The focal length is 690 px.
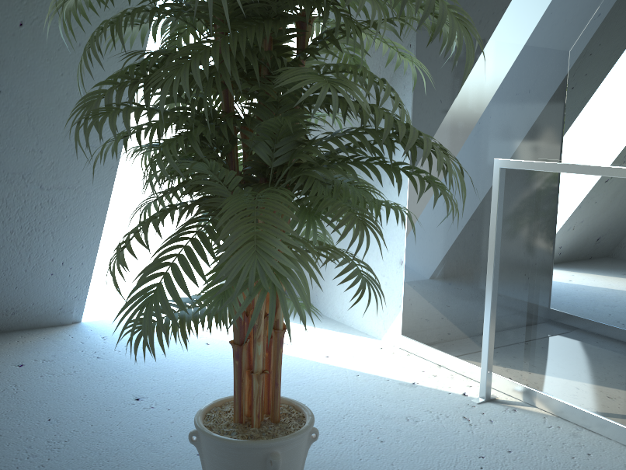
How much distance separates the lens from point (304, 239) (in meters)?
1.32

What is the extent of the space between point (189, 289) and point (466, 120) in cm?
189

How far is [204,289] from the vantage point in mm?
1400

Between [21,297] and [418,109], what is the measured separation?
6.15ft

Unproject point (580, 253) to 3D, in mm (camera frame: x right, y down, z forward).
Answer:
(870, 60, 2234)

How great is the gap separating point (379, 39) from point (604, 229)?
98cm

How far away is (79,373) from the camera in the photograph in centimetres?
262

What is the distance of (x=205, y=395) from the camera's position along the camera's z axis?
2.44 meters

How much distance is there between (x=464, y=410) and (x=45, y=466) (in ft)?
4.38

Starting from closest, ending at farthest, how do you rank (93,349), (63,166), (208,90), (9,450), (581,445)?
(208,90) < (9,450) < (581,445) < (63,166) < (93,349)

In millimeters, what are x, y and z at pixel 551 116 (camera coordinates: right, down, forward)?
(799, -399, 2295)

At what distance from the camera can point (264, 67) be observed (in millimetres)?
1499

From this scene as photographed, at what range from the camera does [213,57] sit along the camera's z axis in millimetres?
1286

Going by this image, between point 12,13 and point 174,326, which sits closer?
point 174,326

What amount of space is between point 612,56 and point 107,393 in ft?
6.58

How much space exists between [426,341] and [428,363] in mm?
92

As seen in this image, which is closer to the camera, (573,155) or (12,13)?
(12,13)

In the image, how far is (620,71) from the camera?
6.80 feet

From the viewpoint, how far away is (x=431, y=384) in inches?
103

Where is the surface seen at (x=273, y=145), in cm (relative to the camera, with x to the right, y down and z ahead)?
(-8, -19, 145)

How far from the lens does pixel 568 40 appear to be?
2217 mm

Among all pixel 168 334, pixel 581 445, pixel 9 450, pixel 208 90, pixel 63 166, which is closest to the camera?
pixel 208 90
